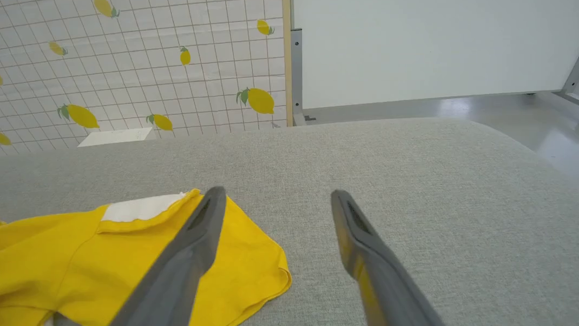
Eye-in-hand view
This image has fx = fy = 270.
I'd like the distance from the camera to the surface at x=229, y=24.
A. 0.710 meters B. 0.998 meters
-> A.
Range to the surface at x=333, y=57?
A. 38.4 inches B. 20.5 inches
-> A.
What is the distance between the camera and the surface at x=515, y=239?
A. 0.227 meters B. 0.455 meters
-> A.
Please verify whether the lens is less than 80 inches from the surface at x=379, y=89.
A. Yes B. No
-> A.
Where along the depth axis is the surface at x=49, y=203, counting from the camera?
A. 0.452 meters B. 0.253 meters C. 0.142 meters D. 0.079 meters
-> B.
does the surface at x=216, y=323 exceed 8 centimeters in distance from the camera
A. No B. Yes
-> B.
